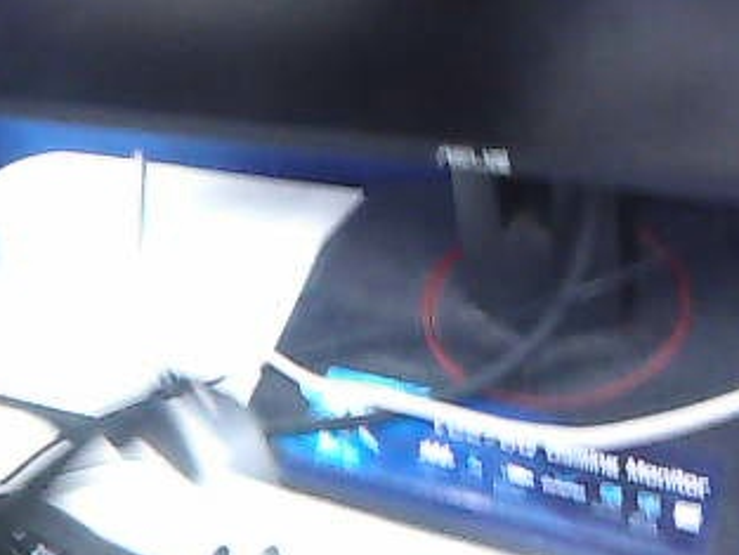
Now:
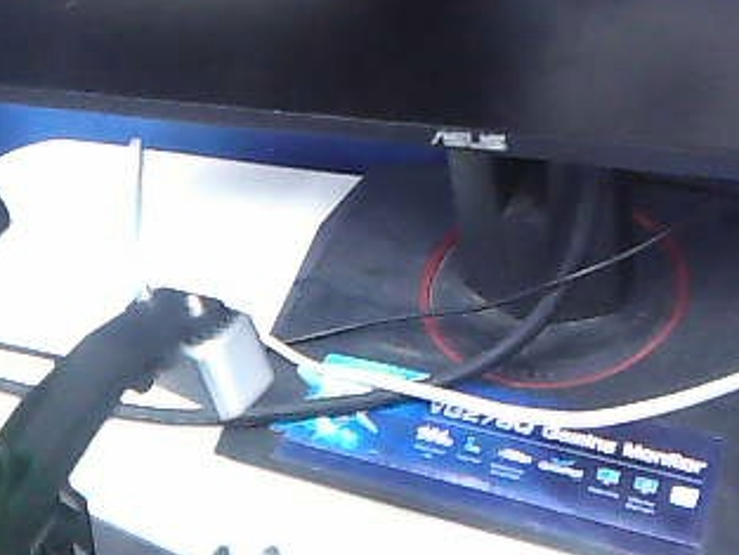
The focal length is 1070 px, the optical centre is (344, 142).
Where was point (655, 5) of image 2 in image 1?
[658, 24]
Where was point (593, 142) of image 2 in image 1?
[596, 160]
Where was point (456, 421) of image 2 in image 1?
[459, 441]
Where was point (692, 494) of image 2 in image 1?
[695, 513]
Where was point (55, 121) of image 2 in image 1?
[58, 134]
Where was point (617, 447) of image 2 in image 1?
[619, 464]
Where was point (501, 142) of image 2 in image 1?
[504, 160]
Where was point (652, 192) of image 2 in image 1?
[655, 209]
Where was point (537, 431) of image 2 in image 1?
[540, 449]
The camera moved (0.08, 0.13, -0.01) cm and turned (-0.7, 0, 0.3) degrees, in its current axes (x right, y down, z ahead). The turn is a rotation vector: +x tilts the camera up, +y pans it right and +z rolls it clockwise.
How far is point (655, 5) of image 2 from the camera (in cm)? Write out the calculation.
Same point in image 1: (658, 24)
Lens distortion: small
Without the rotation = (658, 24) rotated by (0.7, 0, -0.3) degrees = (658, 9)
Parallax in y = 9 − 5 = 4 px, too small to triangulate
Depth by eye ≈ 32.4 cm
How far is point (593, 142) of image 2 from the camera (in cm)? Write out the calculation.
Same point in image 1: (596, 160)
Lens distortion: small
Without the rotation = (596, 160) rotated by (0.7, 0, -0.3) degrees = (596, 146)
Parallax in y = 146 − 142 = 4 px, too small to triangulate
Depth by eye ≈ 37.2 cm
